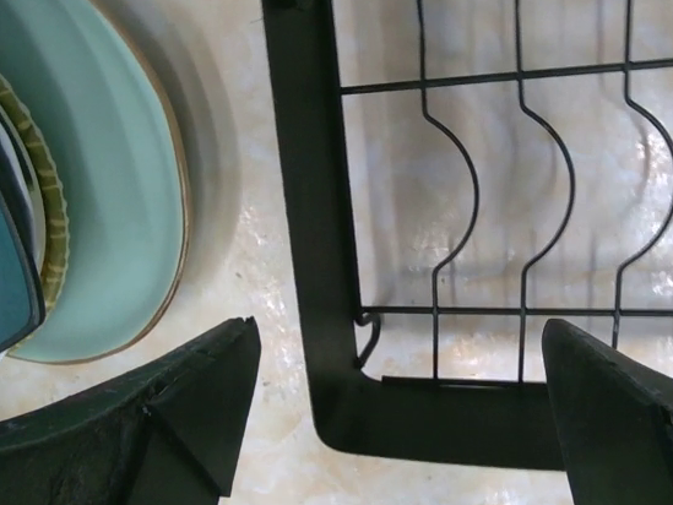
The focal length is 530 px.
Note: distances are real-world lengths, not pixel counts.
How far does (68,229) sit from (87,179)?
0.094 ft

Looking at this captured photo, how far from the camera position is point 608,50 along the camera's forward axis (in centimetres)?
18.6

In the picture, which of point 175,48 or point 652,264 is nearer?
point 652,264

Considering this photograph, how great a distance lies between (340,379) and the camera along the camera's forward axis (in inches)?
7.89

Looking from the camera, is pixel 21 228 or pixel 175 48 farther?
pixel 175 48

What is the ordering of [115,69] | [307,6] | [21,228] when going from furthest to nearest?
[115,69]
[21,228]
[307,6]

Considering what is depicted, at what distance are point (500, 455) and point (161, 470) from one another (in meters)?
0.119

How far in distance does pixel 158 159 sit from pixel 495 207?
0.149 metres

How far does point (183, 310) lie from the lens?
289 millimetres

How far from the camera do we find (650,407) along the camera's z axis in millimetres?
78

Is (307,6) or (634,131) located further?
(634,131)

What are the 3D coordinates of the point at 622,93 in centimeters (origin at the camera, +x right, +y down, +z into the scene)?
(10.9, -6.1, 18.9)

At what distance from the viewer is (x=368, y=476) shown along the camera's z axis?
0.931 feet

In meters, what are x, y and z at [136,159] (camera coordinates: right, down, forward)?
(-0.089, -0.042, 0.255)

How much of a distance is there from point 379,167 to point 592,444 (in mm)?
153

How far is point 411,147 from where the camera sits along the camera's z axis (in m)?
0.223

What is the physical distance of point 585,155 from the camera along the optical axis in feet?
0.655

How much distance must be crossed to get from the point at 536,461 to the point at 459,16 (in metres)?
0.165

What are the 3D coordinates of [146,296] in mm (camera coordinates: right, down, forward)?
(-90, 21, 269)

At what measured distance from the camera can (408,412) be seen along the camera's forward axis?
0.203 metres

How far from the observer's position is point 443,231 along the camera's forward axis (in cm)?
22.9

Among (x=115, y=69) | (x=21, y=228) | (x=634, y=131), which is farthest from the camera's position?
(x=115, y=69)

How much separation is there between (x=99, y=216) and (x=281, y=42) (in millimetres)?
155
